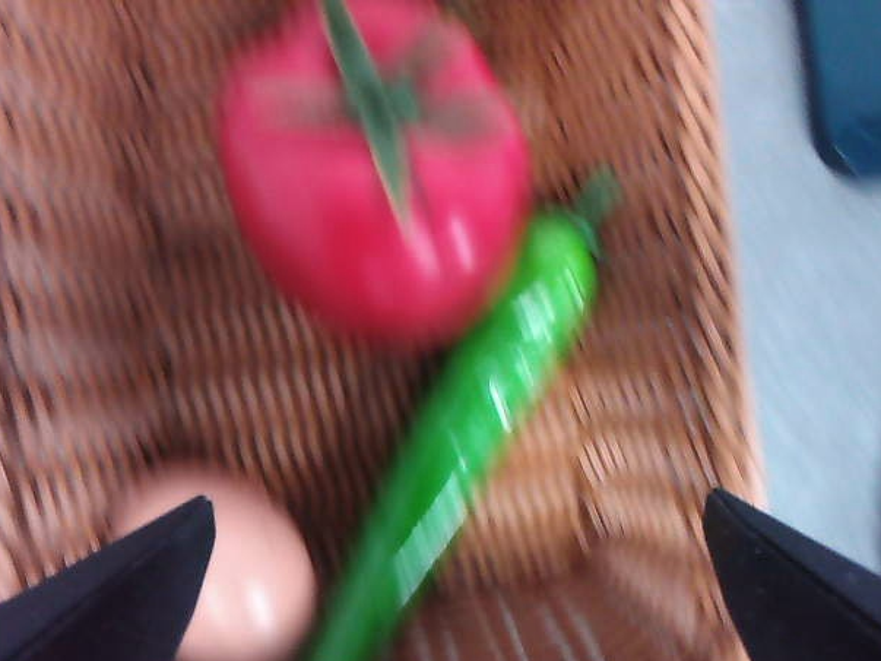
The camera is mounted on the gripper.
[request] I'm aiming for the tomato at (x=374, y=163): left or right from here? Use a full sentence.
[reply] To line up with the tomato at (x=374, y=163), the gripper must shift left.
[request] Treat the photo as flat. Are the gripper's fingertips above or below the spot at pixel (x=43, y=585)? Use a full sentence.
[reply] The gripper's fingertips appear above the spot at pixel (x=43, y=585) in the photo.
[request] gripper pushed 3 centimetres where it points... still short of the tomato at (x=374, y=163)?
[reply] Yes
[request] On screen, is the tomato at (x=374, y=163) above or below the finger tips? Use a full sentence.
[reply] In the camera image, the tomato at (x=374, y=163) is above the finger tips.
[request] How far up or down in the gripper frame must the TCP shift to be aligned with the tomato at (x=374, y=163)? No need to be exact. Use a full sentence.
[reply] The vertical component of the tomato at (x=374, y=163)'s offset from the gripper axis, in the wrist image, is 6 centimetres up.
